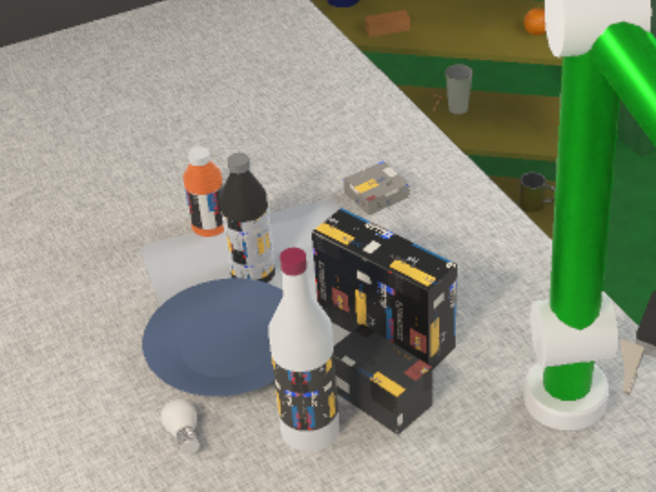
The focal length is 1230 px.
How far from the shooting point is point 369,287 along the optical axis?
1637mm

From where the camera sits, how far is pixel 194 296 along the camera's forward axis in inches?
70.10

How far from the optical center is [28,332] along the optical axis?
176.5 centimetres

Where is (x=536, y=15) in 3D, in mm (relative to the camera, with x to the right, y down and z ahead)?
(488, -539, 2897)

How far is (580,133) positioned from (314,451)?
1.767 ft

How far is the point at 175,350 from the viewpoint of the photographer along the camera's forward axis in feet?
5.621

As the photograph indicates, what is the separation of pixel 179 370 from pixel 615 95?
0.708m

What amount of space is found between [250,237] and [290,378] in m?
0.319

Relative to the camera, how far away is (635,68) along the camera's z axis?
4.051 feet

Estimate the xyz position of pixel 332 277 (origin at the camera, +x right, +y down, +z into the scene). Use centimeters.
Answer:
(0.6, 4.3, 168.2)

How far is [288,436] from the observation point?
156.8cm

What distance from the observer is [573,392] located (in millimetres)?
1553

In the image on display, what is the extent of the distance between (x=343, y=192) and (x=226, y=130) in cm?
26.4

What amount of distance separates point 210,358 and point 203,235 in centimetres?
26.3

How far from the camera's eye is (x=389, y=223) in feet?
6.243

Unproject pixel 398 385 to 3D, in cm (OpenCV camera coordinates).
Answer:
(8.8, 17.6, 154.9)

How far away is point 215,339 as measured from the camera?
5.667 feet
